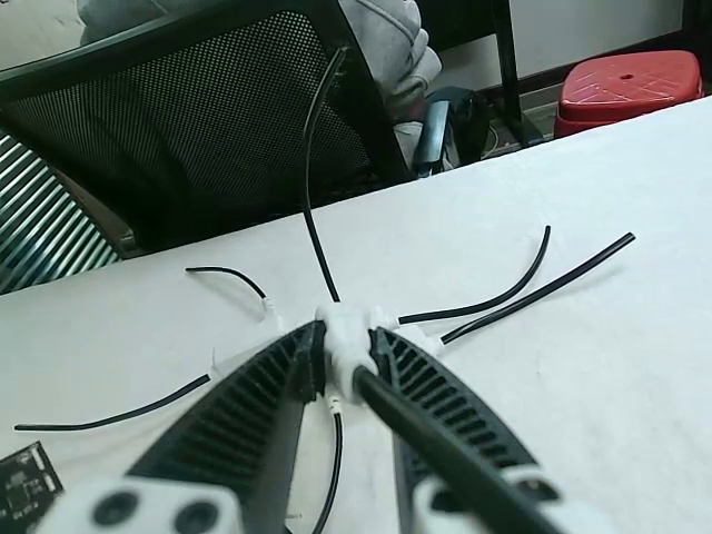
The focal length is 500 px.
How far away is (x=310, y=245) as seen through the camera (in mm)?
424

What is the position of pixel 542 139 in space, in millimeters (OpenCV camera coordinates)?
(538, -339, 1420)

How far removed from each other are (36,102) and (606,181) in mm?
551

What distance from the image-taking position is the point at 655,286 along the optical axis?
282mm

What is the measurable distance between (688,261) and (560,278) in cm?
6.8

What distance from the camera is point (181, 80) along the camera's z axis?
0.509 meters

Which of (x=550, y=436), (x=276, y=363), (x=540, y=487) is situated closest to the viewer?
(x=540, y=487)

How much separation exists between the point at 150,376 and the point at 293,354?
0.281 meters

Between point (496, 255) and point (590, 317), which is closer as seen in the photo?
point (590, 317)

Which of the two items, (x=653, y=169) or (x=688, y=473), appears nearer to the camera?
(x=688, y=473)

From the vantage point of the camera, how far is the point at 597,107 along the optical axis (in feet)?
3.093

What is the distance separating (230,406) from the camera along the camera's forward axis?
0.325 feet

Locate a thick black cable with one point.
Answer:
(445,435)

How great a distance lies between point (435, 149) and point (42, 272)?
0.742m

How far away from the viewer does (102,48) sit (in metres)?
0.477

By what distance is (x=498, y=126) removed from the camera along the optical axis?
1.600 meters

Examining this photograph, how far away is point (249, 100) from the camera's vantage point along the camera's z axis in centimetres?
53.4

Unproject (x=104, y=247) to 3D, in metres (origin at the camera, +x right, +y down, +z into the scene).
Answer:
(-0.522, -0.028, 1.078)
